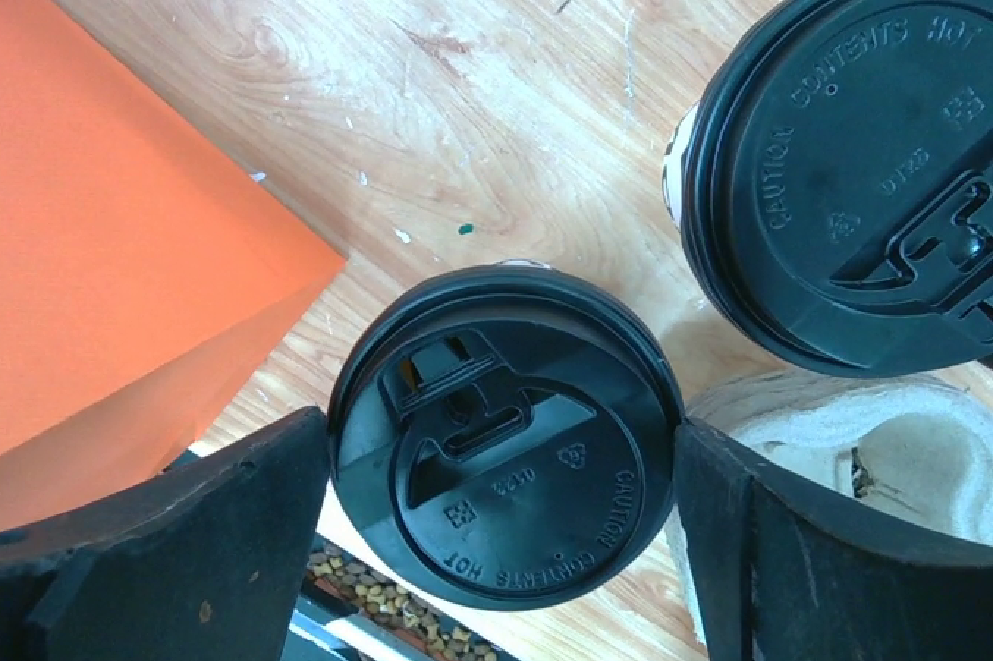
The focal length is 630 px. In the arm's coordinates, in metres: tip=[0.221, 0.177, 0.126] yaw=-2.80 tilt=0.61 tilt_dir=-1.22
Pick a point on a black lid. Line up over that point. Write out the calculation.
Black lid: pixel (505, 402)
Going straight down, the gripper lands at: (498, 424)
Gap right in the image ≈ 0.003 m
Gap up in the image ≈ 0.008 m
Image right, in the arm's axes = (cos(yaw), sin(yaw)) = (cos(-2.80), sin(-2.80)) = (-0.942, -0.335)
Image up, in the arm's axes = (-sin(yaw), cos(yaw)) = (0.335, -0.942)
Move = gap right · image right + gap up · image up = 0.003 · (-0.942, -0.335) + 0.008 · (0.335, -0.942) = (0.000, -0.009) m
New position = tip + move = (0.221, 0.177) + (0.000, -0.009) = (0.221, 0.168) m
Length of the move = √(0.000² + (-0.009)²) = 0.009 m
Lined up to begin with (within 0.02 m)? 0.009 < 0.02, so yes
